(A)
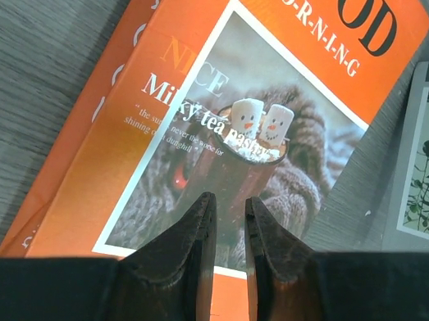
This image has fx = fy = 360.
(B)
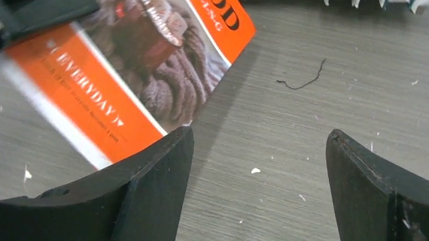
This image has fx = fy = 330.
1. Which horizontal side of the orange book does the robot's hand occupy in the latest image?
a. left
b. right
b
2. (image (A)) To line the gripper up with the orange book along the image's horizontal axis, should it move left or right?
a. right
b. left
a
